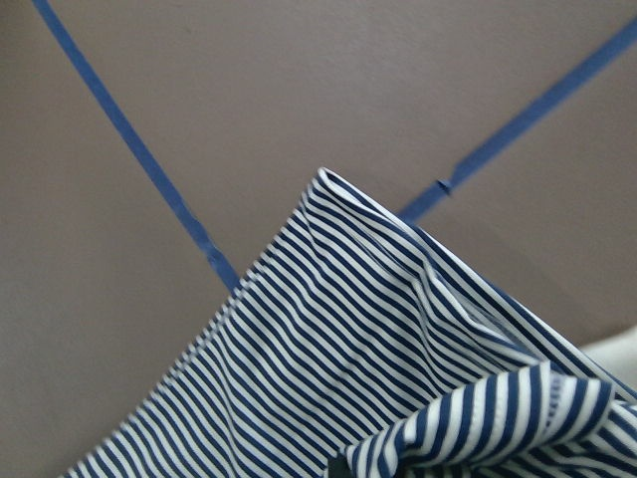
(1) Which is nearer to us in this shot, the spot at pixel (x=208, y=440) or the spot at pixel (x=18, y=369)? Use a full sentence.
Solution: Between the spot at pixel (x=18, y=369) and the spot at pixel (x=208, y=440), the nearer to the camera turns out to be the spot at pixel (x=208, y=440).
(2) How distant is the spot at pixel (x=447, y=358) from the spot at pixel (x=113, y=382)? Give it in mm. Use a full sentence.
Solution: The straight-line distance between the spot at pixel (x=113, y=382) and the spot at pixel (x=447, y=358) is 195 mm.
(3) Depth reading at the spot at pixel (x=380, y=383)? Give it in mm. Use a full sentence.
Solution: Seen from the camera, the spot at pixel (x=380, y=383) lies at a depth of 232 mm.
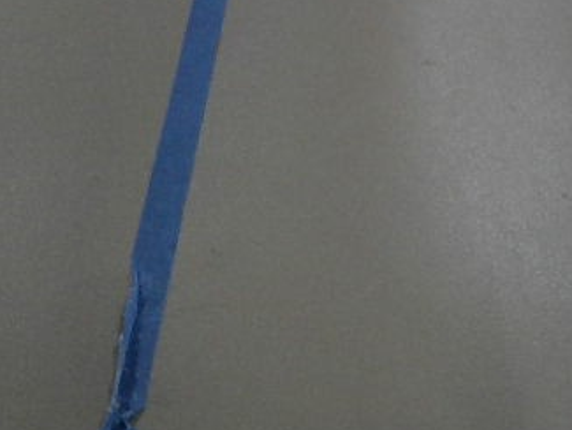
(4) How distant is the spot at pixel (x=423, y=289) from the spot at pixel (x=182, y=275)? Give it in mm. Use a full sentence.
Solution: The straight-line distance between the spot at pixel (x=182, y=275) and the spot at pixel (x=423, y=289) is 56 mm.
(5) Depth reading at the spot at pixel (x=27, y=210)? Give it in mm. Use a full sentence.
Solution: Seen from the camera, the spot at pixel (x=27, y=210) lies at a depth of 206 mm.
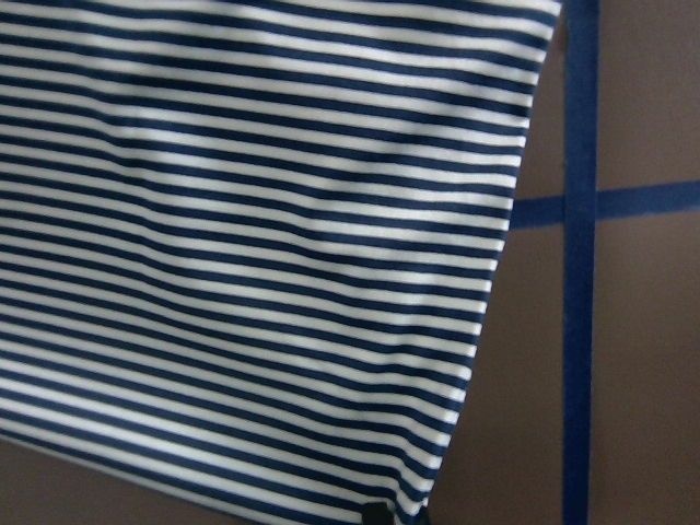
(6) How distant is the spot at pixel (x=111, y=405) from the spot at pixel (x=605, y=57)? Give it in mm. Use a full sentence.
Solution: The straight-line distance between the spot at pixel (x=605, y=57) and the spot at pixel (x=111, y=405) is 220 mm.
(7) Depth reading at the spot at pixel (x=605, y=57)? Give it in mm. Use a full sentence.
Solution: Seen from the camera, the spot at pixel (x=605, y=57) lies at a depth of 165 mm.
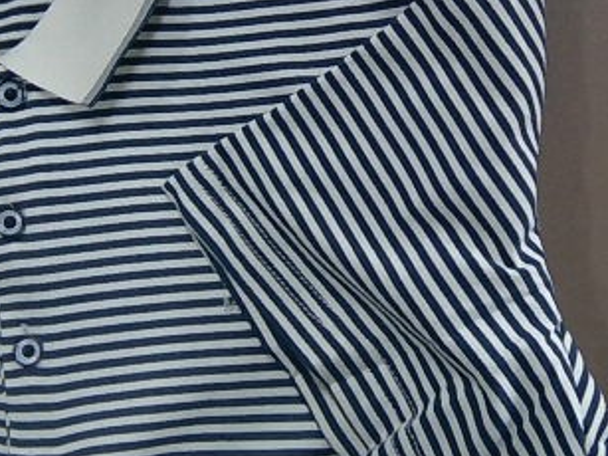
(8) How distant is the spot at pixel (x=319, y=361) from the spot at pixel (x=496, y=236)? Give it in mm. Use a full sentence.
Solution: The straight-line distance between the spot at pixel (x=496, y=236) and the spot at pixel (x=319, y=361) is 76 mm.
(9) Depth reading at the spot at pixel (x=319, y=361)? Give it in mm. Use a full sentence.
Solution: Seen from the camera, the spot at pixel (x=319, y=361) lies at a depth of 325 mm.
